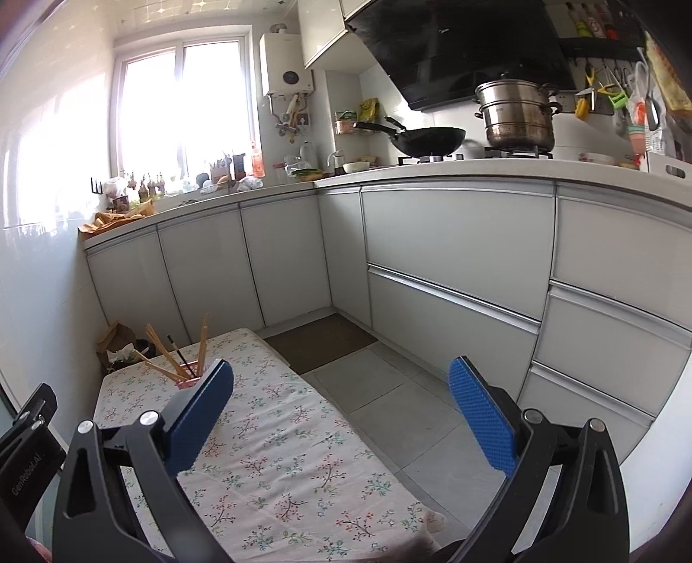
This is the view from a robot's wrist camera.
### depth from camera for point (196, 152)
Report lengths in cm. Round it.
146

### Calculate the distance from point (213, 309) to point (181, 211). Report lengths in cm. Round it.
49

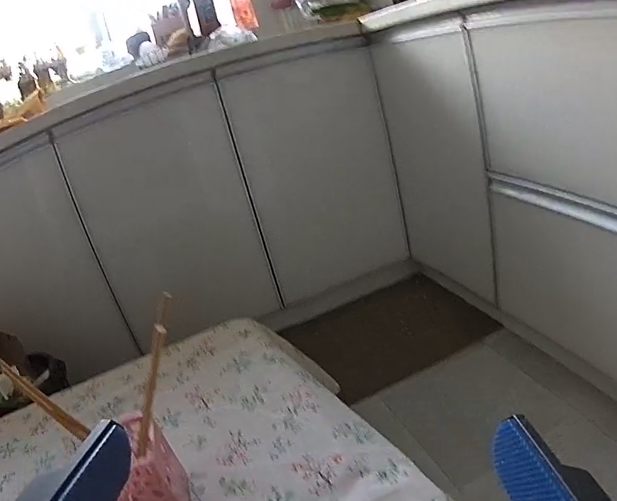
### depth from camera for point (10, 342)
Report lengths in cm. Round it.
82

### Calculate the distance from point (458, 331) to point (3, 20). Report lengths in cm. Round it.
187

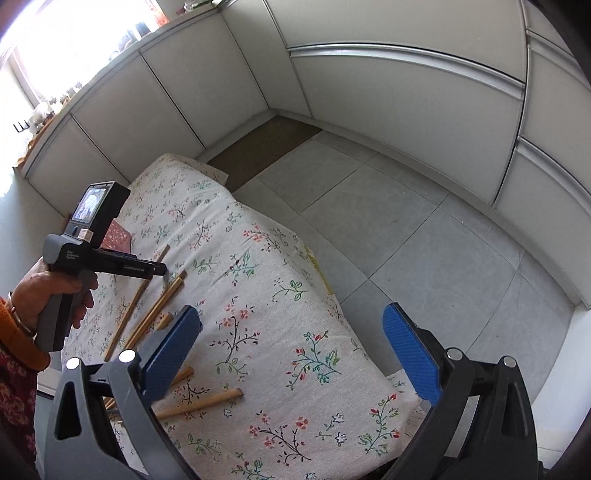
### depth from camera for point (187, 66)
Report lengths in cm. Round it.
70

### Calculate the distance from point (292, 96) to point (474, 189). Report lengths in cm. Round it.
77

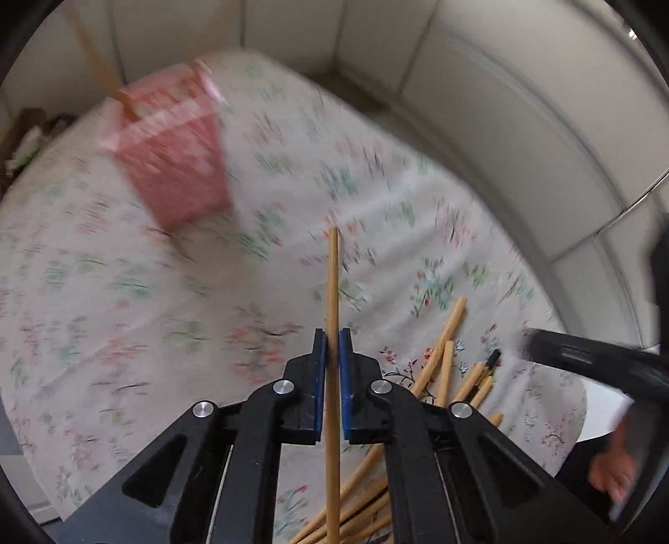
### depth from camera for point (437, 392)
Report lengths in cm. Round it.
16

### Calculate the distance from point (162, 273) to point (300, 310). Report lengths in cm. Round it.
11

